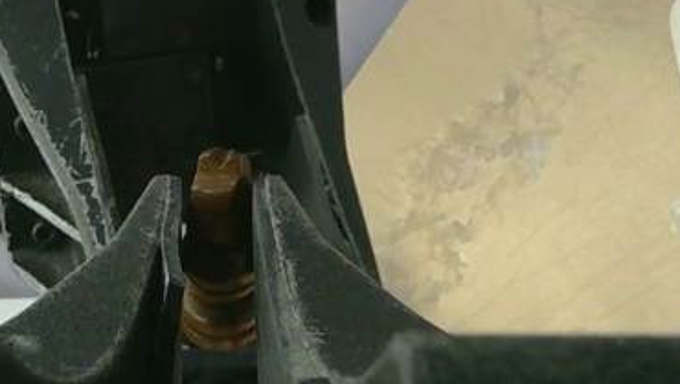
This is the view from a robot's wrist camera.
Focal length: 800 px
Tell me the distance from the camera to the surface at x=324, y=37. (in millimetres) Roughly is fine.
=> I'd estimate 193 millimeters.
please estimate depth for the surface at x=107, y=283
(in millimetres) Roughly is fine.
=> Around 90 millimeters.
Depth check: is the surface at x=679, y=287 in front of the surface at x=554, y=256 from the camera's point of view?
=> yes
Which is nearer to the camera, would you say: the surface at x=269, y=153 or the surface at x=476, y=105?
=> Looks like the surface at x=269, y=153.
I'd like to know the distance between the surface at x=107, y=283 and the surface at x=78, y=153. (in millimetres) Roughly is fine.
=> ~82 millimeters
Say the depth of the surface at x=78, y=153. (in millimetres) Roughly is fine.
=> That's 164 millimeters.
